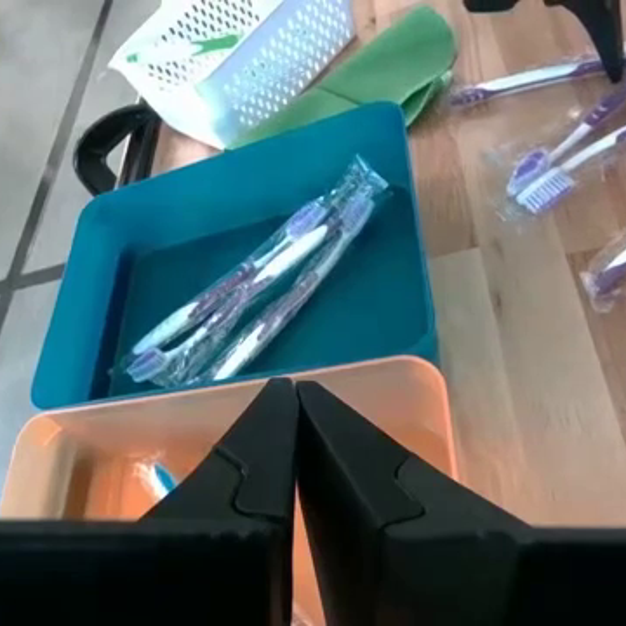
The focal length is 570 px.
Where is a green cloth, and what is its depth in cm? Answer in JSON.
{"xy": [399, 70], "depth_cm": 45.3}
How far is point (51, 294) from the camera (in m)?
2.11
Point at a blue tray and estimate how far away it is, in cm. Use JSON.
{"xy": [166, 232], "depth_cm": 46.7}
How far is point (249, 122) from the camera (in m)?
0.48
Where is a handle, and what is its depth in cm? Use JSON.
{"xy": [131, 120], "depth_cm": 57.2}
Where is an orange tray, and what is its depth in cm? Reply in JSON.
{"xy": [86, 444], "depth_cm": 37.4}
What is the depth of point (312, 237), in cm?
37.7
